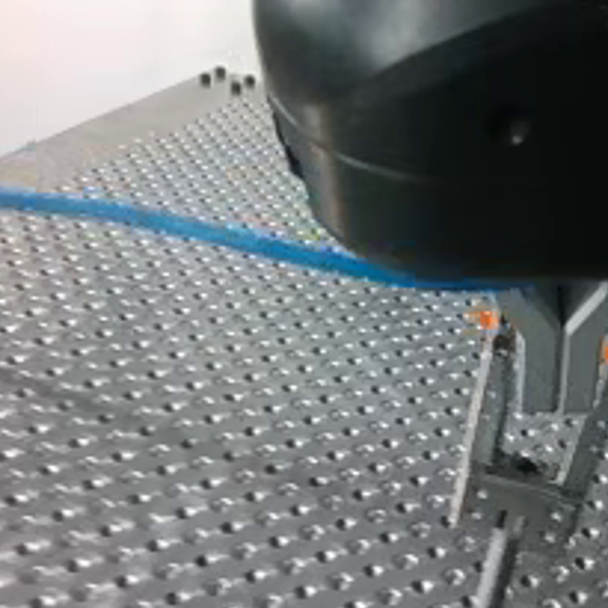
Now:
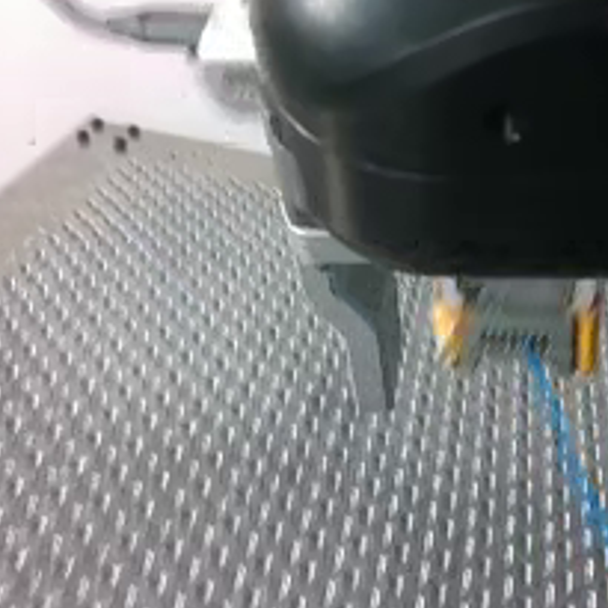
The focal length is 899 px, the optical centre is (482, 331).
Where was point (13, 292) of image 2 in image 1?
[107, 173]
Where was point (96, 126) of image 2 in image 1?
[219, 73]
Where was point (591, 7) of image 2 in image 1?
on the gripper
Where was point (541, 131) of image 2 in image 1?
on the gripper
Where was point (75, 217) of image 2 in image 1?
[174, 133]
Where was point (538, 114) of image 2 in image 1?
on the gripper
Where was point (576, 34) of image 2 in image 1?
on the gripper
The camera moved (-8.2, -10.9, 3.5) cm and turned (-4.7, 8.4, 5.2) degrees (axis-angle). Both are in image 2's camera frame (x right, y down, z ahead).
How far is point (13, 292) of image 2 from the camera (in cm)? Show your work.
Same point in image 1: (107, 173)
Lens distortion: small
With the camera's turn undone = (107, 173) rotated by (4.7, -8.4, -5.2) degrees = (-85, 125)
Disparity in y = 125 - 292 = -167 px
Pixels from centre = 125 - 331 = -206 px
Depth = (focal length × move down - pixels from centre × move ahead) / disparity = (899 × (-10.9) - (-206) × 3.5) / (-167) = (-9799.1 - (-721)) / (-167) = -9078.1 / (-167) = 54.4 cm
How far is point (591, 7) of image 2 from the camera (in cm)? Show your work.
Same point in image 1: it moves with the camera, so can't triangulate
Estimated depth ≈ 7.2 cm
